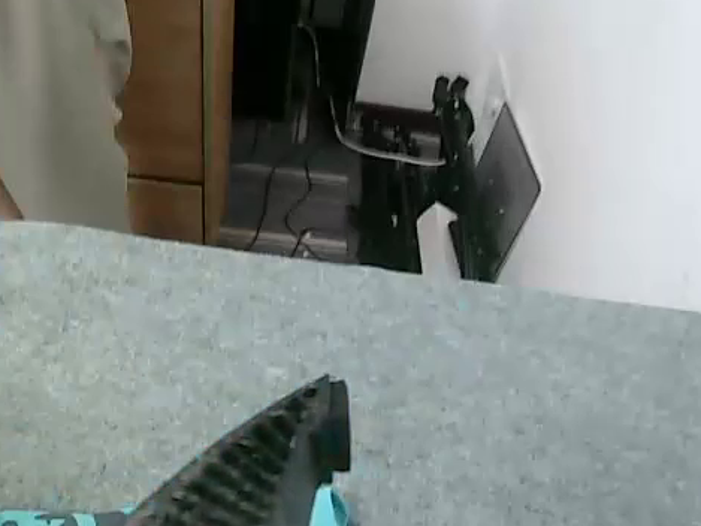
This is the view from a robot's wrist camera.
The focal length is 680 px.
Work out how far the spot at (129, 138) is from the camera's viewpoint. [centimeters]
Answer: 114.2 cm
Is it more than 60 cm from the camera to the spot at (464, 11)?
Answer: yes
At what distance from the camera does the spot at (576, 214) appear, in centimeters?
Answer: 99.9 cm
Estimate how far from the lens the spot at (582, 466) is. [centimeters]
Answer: 44.4 cm
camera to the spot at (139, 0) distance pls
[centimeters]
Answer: 96.6 cm
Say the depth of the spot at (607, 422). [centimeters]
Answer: 46.8 cm
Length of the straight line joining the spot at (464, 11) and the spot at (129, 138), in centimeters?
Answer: 73.2 cm
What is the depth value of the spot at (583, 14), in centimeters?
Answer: 98.9 cm
